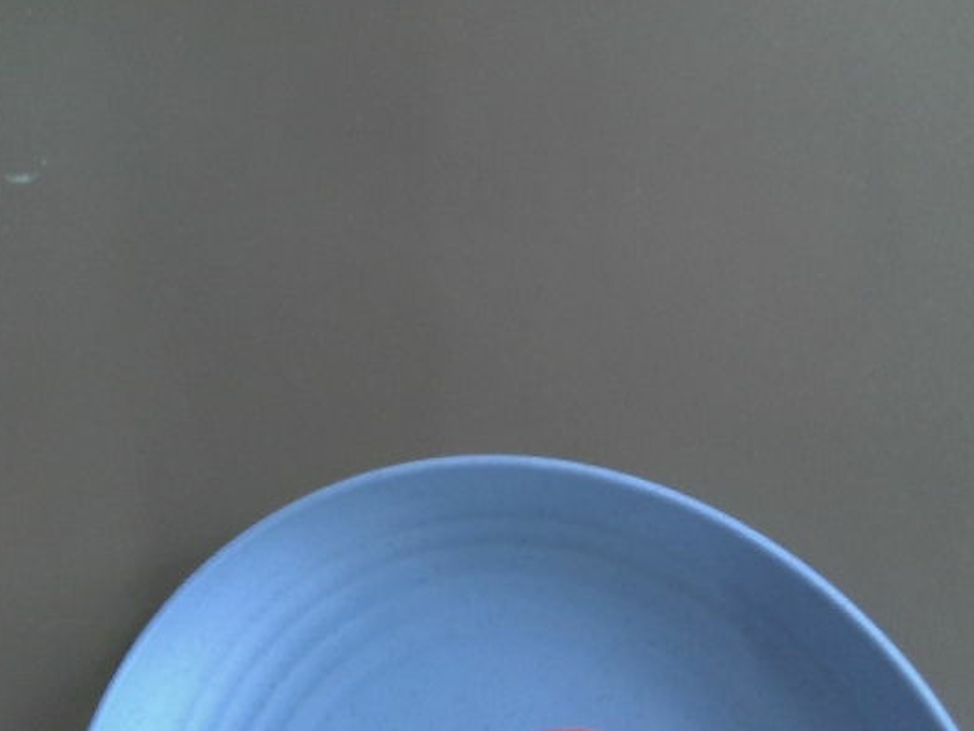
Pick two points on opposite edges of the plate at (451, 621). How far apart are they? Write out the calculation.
Physical span ≈ 18.8 cm
Opposite edges: (120, 668), (914, 668)
Span in the image = 914 - 120 = 794 px
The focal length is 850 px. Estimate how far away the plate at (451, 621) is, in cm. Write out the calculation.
Depth = focal length · physical span / span in the image = 850 · 18.8 / 794 = 20.1 cm
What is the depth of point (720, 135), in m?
0.225
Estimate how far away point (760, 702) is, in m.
0.204
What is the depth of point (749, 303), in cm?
22.0
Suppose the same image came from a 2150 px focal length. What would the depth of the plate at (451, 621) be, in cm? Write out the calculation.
Depth = focal length · physical span / span in the image = 2150 · 18.8 / 794 = 50.9 cm
